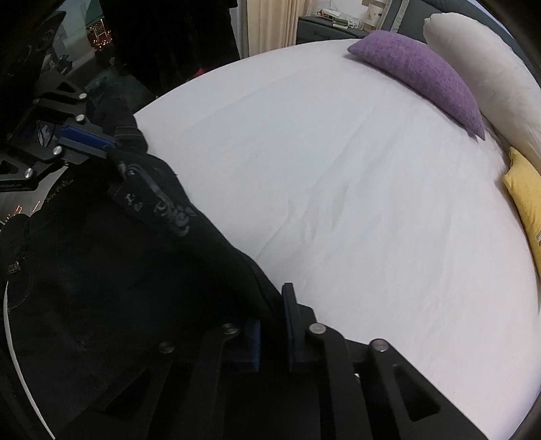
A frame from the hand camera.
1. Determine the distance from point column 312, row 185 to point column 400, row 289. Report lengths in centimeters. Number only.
14.1
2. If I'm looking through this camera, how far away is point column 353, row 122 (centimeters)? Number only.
26.0
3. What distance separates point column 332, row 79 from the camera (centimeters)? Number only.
30.8
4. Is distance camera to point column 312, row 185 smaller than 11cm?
No.
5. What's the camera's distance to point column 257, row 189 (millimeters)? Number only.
202
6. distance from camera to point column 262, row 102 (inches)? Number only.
10.1
